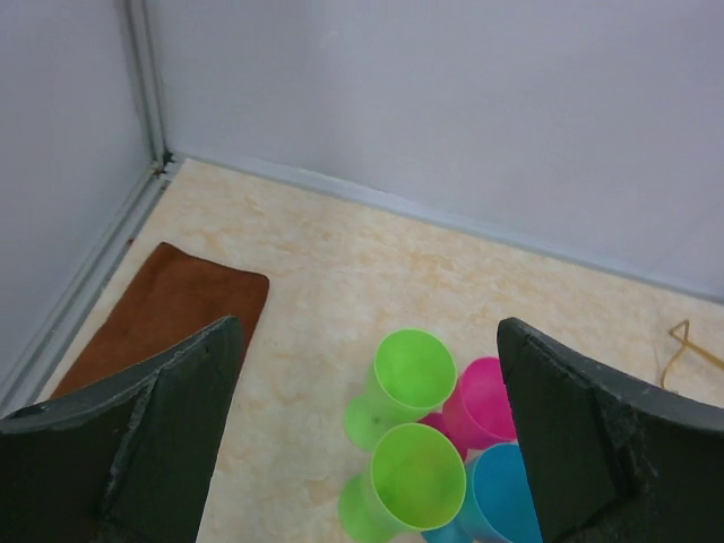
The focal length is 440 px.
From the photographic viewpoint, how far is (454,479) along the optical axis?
0.385m

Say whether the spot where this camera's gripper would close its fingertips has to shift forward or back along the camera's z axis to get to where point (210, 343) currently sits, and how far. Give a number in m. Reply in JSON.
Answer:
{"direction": "back", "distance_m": 0.026}

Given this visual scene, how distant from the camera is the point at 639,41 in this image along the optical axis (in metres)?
0.551

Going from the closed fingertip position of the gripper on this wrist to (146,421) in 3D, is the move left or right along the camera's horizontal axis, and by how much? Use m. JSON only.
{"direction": "left", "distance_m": 0.045}

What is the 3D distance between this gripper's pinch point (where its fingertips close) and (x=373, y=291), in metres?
0.521

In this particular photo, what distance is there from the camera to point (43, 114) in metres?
0.474

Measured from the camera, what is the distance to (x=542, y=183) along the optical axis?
735 millimetres

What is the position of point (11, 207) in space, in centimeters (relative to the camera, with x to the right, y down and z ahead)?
(-37.5, -6.8, 46.1)

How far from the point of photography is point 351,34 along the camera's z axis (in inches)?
23.17

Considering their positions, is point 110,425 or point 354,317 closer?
point 110,425

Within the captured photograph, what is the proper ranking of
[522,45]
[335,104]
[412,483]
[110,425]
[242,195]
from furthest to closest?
[242,195] > [335,104] > [522,45] > [412,483] > [110,425]

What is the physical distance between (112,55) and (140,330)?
362 mm

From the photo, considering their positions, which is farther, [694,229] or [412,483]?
[694,229]

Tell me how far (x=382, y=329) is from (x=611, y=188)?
0.449 m

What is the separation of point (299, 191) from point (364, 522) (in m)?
0.509

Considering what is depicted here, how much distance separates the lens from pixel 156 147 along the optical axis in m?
0.740

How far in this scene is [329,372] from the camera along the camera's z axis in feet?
1.889

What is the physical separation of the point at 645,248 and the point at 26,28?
3.122 feet

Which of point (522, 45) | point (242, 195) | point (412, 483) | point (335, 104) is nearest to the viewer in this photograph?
point (412, 483)

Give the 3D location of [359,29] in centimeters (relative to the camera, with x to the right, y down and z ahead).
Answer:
(-1.1, -32.2, 58.3)

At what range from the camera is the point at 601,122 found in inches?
25.18

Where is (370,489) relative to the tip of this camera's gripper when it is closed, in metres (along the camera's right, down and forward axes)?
(0.001, 0.157, 0.207)

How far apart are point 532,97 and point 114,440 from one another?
26.53 inches

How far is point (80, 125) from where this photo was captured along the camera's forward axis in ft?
1.783

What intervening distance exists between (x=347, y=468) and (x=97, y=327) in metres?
0.347

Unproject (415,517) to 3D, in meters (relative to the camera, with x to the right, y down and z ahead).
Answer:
(0.042, 0.214, 0.383)

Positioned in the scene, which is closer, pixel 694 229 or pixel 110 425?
pixel 110 425
